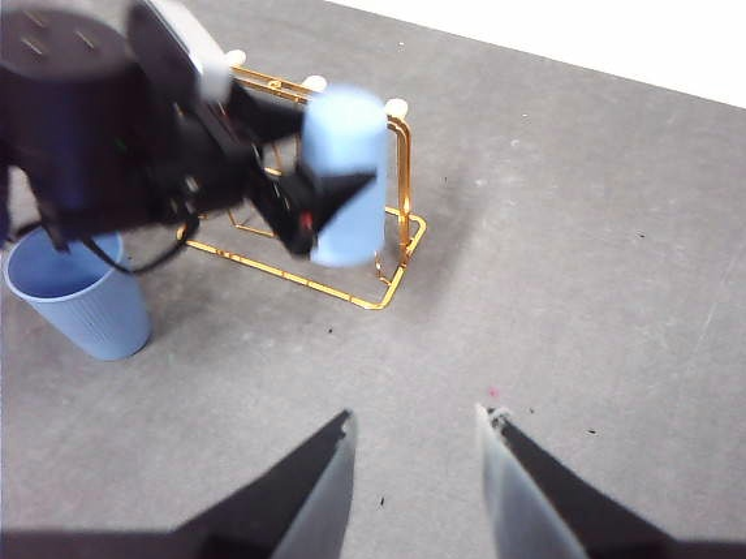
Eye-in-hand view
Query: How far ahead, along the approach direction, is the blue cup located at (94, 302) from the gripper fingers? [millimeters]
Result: 303 mm from the fingertips.
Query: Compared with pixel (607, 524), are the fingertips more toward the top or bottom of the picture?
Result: The fingertips are closer to the top edge than pixel (607, 524).
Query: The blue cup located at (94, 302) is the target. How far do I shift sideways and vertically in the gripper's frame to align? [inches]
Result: Move 9.6 in left and 3.1 in down.
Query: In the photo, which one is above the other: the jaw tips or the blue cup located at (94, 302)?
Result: The blue cup located at (94, 302) appears above the jaw tips in the photo.
